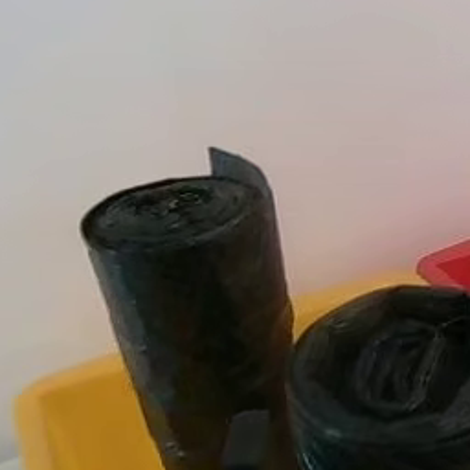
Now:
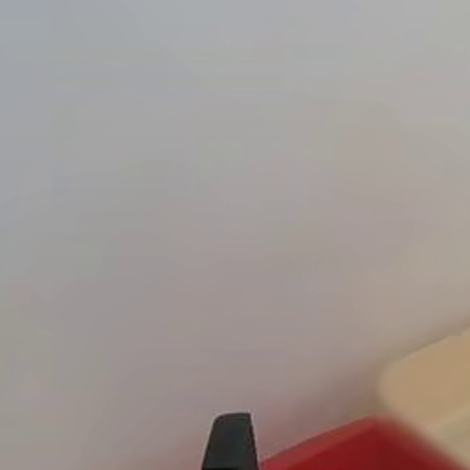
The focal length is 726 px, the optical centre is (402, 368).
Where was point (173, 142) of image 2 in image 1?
out of view
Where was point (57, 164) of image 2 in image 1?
out of view
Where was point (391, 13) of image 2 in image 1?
out of view
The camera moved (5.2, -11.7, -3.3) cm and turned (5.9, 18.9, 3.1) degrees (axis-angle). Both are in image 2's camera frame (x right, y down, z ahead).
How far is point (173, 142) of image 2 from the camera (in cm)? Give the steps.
In image 1: out of view, so can't triangulate
Depth ≈ 38.6 cm
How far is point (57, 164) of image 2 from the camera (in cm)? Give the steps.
In image 1: out of view, so can't triangulate
Depth ≈ 34.4 cm
